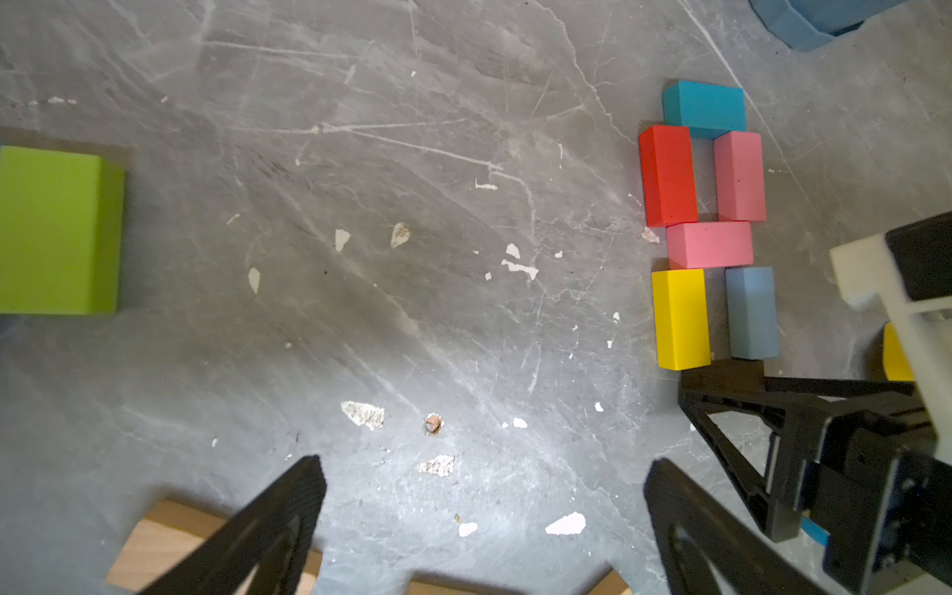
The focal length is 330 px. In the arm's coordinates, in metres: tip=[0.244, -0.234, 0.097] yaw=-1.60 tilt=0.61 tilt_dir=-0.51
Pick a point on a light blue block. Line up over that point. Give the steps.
Light blue block: at (702, 106)
Going straight down, the gripper lands at: (428, 397)
Error right in the image ≈ 0.185 m
Error up in the image ≈ 0.174 m
Image right, in the arm's axes = (cos(yaw), sin(yaw)) = (cos(-1.60), sin(-1.60)) = (-0.029, -1.000)
Image up, in the arm's axes = (-sin(yaw), cos(yaw)) = (1.000, -0.029)
Move = error right × image right + error up × image up = 0.185 × (-0.029, -1.000) + 0.174 × (1.000, -0.029) = (0.169, -0.190) m
Goal = tip + move = (0.244, -0.234) + (0.169, -0.190) = (0.413, -0.424) m
Length of the move = √(0.169² + (-0.190)²) = 0.254 m
Lined up to begin with (within 0.02 m)? 0.254 ≥ 0.02, so no
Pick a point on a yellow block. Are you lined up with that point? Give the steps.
Yellow block: at (679, 292)
Going straight down, the gripper lands at: (428, 397)
Error right in the image ≈ 0.160 m
Error up in the image ≈ 0.055 m
Image right, in the arm's axes = (cos(yaw), sin(yaw)) = (cos(-1.60), sin(-1.60)) = (-0.029, -1.000)
Image up, in the arm's axes = (-sin(yaw), cos(yaw)) = (1.000, -0.029)
Move = error right × image right + error up × image up = 0.160 × (-0.029, -1.000) + 0.055 × (1.000, -0.029) = (0.050, -0.162) m
Goal = tip + move = (0.244, -0.234) + (0.050, -0.162) = (0.294, -0.396) m
Length of the move = √(0.050² + (-0.162)²) = 0.170 m
Lined up (within 0.02 m)? 0.170 ≥ 0.02, so no
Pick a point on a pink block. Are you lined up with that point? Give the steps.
Pink block: at (739, 151)
Going straight down, the gripper lands at: (428, 397)
Error right in the image ≈ 0.219 m
Error up in the image ≈ 0.149 m
Image right, in the arm's axes = (cos(yaw), sin(yaw)) = (cos(-1.60), sin(-1.60)) = (-0.029, -1.000)
Image up, in the arm's axes = (-sin(yaw), cos(yaw)) = (1.000, -0.029)
Move = error right × image right + error up × image up = 0.219 × (-0.029, -1.000) + 0.149 × (1.000, -0.029) = (0.143, -0.223) m
Goal = tip + move = (0.244, -0.234) + (0.143, -0.223) = (0.387, -0.457) m
Length of the move = √(0.143² + (-0.223)²) = 0.265 m
Lined up (within 0.02 m)? 0.265 ≥ 0.02, so no
